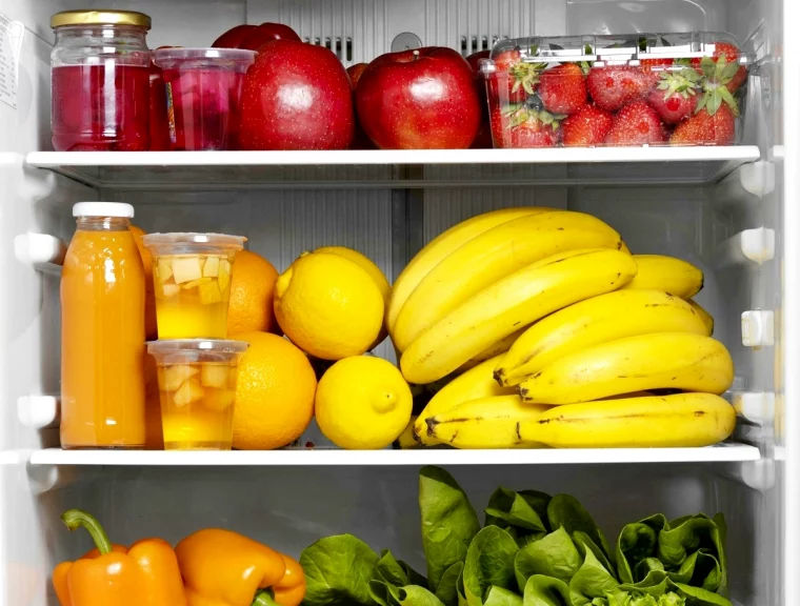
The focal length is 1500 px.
**Question:** How far from the camera would you say the yellow banana at (514, 307) is?
**Answer:** 41.9 inches

**Question:** Looking at this photo, what's the depth of the clear plastic container at (616, 91)?
**Answer:** 41.1 inches

**Question:** How far from the clear plastic container at (616, 91) is the yellow banana at (514, 307)?
**Answer:** 6.6 inches

**Question:** Depth to the banana bunch at (557, 338), please.
**Answer:** 41.6 inches

**Question:** Which sits in front relative to the camera, the strawberry container lid at (612, 48) or the surface at (486, 196)?
**Answer:** The strawberry container lid at (612, 48)

**Question:** Please verify whether the lens is less than 70 inches from the small jar of red liquid at (100, 81).
**Answer:** Yes

**Question:** Give me the depth of the surface at (200, 317).
**Answer:** 40.7 inches

